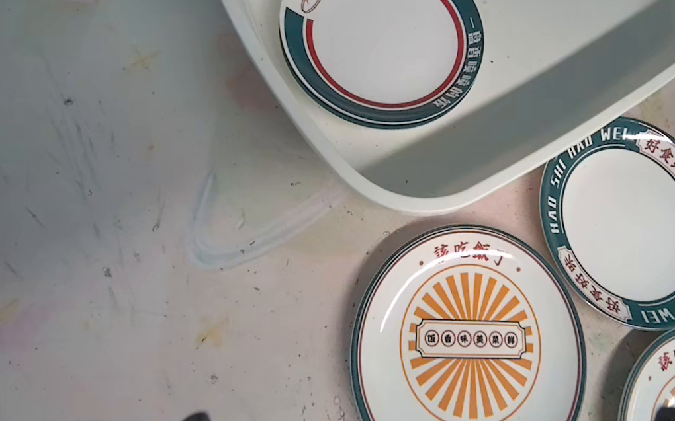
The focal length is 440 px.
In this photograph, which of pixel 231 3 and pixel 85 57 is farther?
pixel 85 57

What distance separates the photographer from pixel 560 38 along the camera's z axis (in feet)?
1.302

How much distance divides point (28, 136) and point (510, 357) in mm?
401

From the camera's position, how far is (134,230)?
0.373 m

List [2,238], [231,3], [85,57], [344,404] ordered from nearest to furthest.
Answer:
[231,3], [344,404], [2,238], [85,57]

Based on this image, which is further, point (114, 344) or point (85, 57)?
point (85, 57)

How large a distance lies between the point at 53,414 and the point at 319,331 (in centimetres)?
17.0

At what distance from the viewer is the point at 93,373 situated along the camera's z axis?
1.159ft

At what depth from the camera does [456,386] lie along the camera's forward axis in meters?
0.337

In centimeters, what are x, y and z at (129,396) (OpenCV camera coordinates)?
(-13.1, 11.3, 34.9)

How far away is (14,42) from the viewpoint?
41.1cm

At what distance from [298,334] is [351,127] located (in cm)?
15.7

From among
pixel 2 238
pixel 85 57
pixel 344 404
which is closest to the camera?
pixel 344 404

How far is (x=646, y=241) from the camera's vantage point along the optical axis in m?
0.357

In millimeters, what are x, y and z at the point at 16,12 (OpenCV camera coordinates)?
(-255, -156, 417)

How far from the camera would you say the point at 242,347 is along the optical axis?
352mm

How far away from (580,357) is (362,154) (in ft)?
0.758

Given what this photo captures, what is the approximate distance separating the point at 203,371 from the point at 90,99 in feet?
0.717

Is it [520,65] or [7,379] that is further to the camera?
[520,65]

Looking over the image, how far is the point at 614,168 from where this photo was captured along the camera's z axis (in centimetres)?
36.9

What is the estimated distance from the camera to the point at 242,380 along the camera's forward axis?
0.347 meters

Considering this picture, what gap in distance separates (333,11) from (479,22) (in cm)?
13.1

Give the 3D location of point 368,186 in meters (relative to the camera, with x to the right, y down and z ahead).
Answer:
(0.021, -0.015, 0.281)
